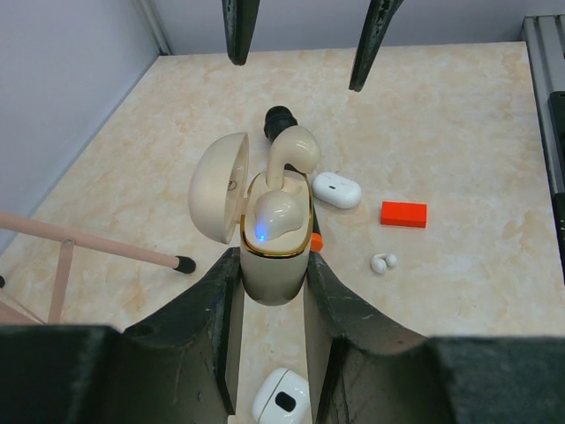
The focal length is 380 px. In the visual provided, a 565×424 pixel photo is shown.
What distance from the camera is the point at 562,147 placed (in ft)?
1.506

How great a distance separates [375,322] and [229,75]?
0.718 m

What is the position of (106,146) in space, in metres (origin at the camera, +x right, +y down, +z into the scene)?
(-0.313, -0.117, 0.666)

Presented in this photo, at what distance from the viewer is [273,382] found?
345 millimetres

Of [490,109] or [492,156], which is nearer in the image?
[492,156]

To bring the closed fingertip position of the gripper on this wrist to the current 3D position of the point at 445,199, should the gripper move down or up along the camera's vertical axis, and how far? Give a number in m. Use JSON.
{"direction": "up", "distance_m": 0.035}

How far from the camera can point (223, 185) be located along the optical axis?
11.0cm

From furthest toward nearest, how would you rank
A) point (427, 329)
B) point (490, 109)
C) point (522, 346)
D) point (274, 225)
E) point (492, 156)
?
point (490, 109) → point (492, 156) → point (427, 329) → point (274, 225) → point (522, 346)

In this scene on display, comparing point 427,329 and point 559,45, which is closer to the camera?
point 427,329

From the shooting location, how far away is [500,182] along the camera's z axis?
0.460 metres

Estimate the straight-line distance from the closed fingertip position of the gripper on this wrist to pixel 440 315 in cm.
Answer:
29.0

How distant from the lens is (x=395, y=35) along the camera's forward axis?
73.2 centimetres

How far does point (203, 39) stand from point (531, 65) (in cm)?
63.6

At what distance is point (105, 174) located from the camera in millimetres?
615

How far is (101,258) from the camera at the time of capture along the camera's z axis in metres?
0.505

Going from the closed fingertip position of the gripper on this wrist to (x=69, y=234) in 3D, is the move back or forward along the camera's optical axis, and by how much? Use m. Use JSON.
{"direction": "forward", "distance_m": 0.190}

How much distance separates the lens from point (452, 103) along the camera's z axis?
56.1 cm

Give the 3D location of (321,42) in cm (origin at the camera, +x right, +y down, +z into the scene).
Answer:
(8.0, -34.6, 78.1)

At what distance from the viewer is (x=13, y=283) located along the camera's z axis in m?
0.507

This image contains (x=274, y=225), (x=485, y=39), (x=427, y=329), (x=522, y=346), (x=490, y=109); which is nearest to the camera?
(x=522, y=346)

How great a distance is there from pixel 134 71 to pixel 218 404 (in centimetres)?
86.1

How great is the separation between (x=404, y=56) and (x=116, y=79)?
56.2cm

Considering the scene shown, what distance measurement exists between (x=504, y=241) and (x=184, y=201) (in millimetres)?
401

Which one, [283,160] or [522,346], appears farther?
[283,160]

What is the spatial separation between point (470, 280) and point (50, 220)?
22.79 inches

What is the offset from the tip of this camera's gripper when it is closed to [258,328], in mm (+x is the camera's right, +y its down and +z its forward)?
(-22, 103, 254)

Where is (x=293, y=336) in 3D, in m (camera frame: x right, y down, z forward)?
(0.011, 0.127, 0.391)
